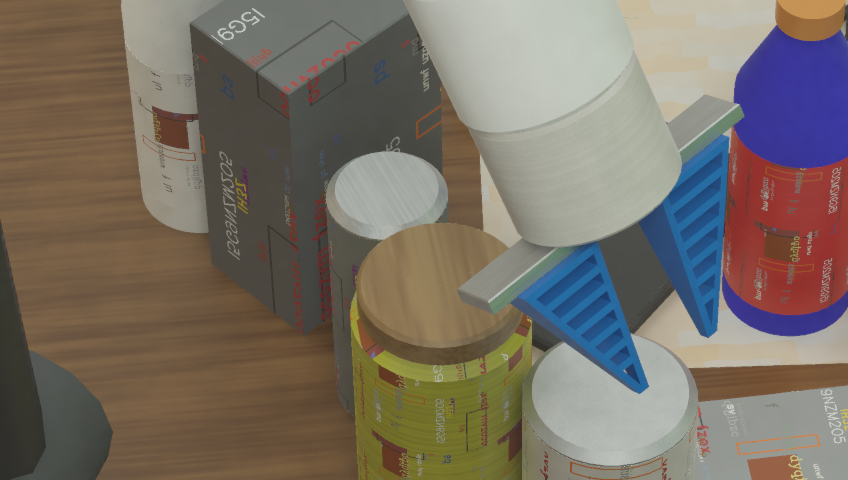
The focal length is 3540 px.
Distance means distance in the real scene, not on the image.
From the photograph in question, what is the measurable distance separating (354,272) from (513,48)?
0.399 metres

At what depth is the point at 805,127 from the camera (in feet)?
5.086

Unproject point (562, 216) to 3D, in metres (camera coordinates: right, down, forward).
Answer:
(0.046, -0.008, 1.188)

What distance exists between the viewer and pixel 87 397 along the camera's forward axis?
1462mm

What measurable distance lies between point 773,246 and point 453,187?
0.606 feet

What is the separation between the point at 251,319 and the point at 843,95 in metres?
0.304

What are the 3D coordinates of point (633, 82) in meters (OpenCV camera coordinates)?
(0.070, -0.053, 1.182)

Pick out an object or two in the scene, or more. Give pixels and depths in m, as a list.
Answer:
- box (300, 129): 1.559 m
- bottle (790, 176): 1.570 m

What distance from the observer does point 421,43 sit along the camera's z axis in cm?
159.1

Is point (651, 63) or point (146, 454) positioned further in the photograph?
point (651, 63)

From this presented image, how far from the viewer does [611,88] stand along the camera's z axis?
117.4cm

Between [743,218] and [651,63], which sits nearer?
[743,218]

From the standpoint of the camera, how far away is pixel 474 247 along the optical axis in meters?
1.491

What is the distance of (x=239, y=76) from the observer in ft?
5.123

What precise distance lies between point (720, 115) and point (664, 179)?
47 millimetres

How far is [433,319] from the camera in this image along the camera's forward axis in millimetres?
1464

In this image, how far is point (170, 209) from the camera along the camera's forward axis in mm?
1694
